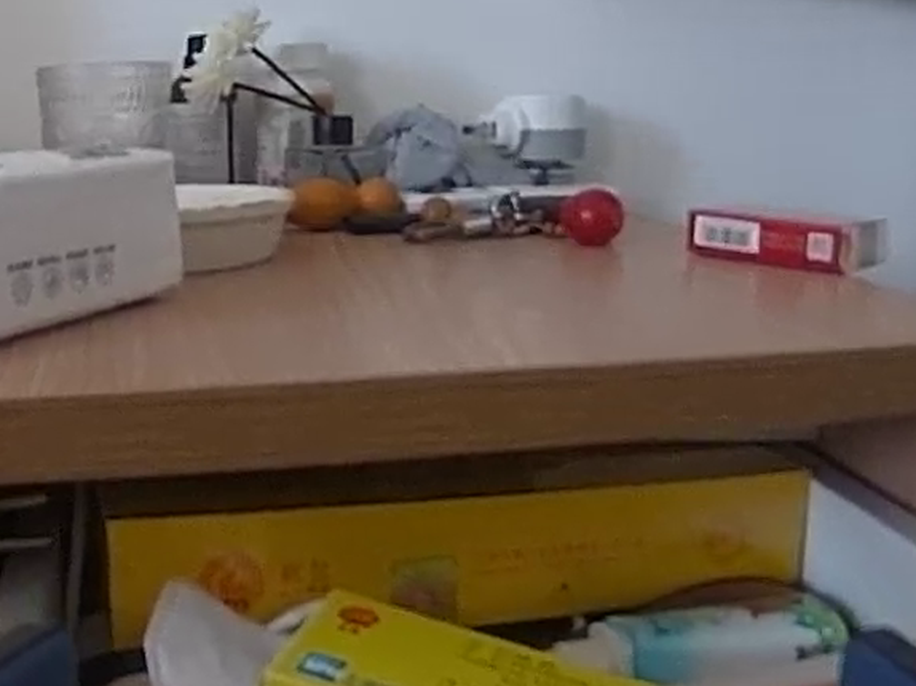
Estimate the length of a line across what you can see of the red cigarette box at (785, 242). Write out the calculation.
Physical size ≈ 9.6 cm
Opposite edges: (685, 235), (881, 250)
Size in pixels = sqrt((881 - 685)^2 + (250 - 235)^2) = 197 px
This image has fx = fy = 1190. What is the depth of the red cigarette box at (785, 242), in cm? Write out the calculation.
Depth = focal length * physical size / size in pixels = 1190 * 9.6 / 197 = 58.0 cm
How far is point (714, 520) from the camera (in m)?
0.452
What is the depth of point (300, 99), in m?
0.716
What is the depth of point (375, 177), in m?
0.674
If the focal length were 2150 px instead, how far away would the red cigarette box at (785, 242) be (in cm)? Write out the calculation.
Depth = focal length * physical size / size in pixels = 2150 * 9.6 / 197 = 104.8 cm
